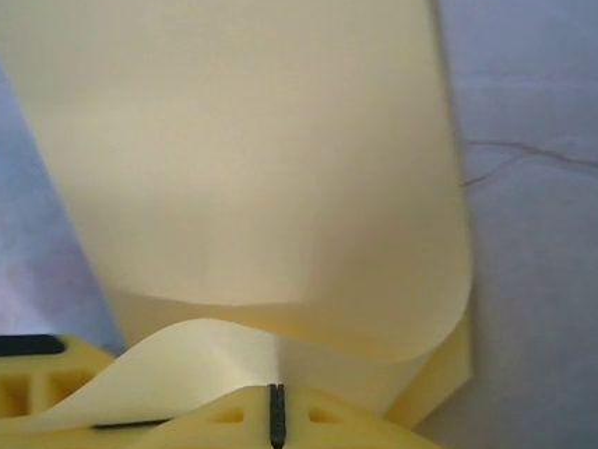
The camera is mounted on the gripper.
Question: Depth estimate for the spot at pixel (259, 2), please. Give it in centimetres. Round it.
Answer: 7 centimetres

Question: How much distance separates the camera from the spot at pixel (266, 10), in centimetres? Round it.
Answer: 7 centimetres

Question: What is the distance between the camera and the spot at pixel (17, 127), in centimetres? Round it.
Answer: 15 centimetres

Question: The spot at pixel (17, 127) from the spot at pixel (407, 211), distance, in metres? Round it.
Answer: 0.13 metres

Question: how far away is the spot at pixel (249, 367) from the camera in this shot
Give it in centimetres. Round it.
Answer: 10 centimetres

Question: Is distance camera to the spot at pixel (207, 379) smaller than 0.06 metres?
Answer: no

